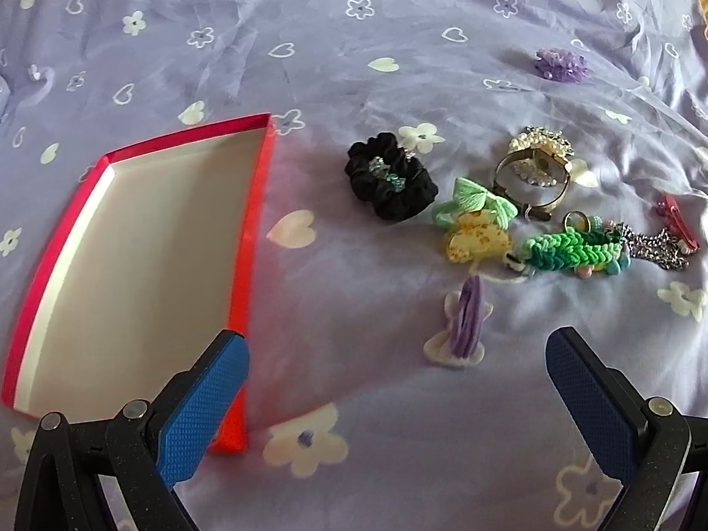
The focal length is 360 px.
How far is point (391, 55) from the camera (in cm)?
42.9
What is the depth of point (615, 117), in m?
0.353
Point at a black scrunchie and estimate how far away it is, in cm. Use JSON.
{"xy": [391, 206], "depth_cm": 24.6}
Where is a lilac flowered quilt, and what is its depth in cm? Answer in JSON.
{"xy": [145, 3], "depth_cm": 37.8}
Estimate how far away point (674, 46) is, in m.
0.518
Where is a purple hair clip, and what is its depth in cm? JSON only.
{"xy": [554, 63], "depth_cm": 41.2}
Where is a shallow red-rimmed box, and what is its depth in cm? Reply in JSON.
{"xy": [138, 280], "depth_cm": 21.9}
